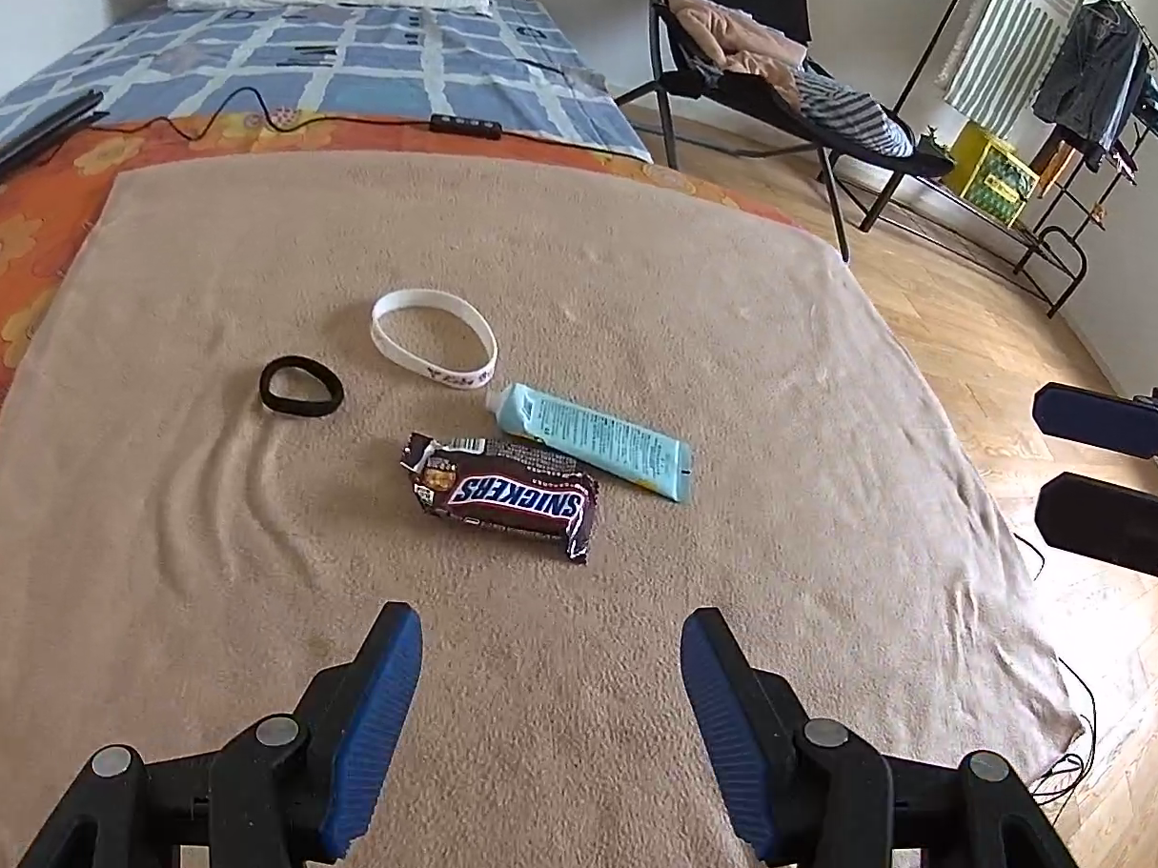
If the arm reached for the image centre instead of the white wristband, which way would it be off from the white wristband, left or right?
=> right
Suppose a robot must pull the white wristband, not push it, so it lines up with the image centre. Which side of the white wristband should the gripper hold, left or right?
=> right
